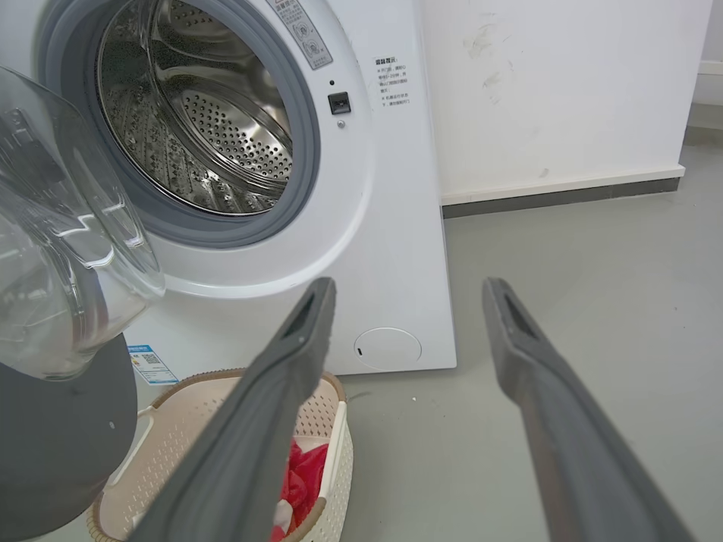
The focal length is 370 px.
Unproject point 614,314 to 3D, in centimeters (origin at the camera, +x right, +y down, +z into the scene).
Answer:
(50.1, 8.8, 69.4)

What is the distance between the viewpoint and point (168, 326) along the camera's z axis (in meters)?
0.67

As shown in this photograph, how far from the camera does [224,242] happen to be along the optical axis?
22.37 inches

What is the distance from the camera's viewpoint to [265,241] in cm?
55.9

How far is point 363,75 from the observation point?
395 mm

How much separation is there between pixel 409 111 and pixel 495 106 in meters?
0.65

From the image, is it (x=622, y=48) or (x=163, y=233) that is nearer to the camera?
(x=163, y=233)

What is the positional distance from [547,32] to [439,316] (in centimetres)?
73.5

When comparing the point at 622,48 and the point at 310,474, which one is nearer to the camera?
the point at 310,474

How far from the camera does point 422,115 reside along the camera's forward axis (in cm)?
40.1

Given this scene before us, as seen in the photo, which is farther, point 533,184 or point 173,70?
point 533,184

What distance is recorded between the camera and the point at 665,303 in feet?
2.24

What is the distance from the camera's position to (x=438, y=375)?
2.251ft

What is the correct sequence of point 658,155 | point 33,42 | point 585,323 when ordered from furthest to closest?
point 658,155 > point 585,323 > point 33,42

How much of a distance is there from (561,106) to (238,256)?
33.62 inches

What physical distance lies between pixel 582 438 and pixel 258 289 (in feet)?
1.87

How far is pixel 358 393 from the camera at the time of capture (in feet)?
2.31

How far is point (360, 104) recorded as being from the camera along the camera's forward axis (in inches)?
16.59

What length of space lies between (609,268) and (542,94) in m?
0.46

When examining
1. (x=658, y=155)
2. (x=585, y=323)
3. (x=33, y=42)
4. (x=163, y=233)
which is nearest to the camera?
(x=33, y=42)

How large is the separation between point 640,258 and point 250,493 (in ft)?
3.25

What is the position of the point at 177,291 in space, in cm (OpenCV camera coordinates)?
(-28.4, 3.2, 61.4)

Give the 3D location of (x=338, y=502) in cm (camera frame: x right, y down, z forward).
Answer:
(-2.7, 27.9, 45.3)
